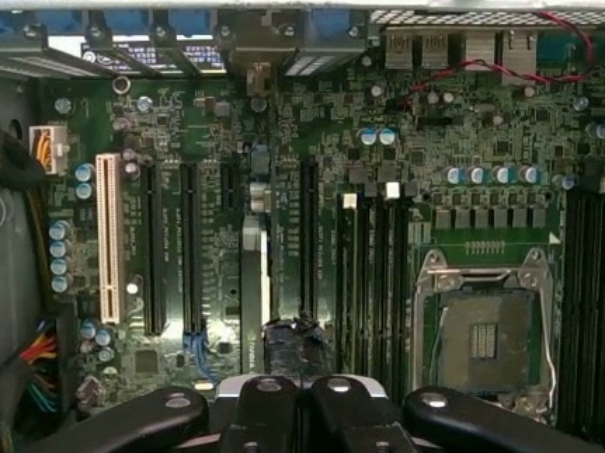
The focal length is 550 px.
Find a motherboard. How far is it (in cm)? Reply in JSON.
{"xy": [371, 206], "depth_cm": 28.8}
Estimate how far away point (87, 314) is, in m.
0.289
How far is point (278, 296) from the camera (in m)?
0.292
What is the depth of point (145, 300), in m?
0.289
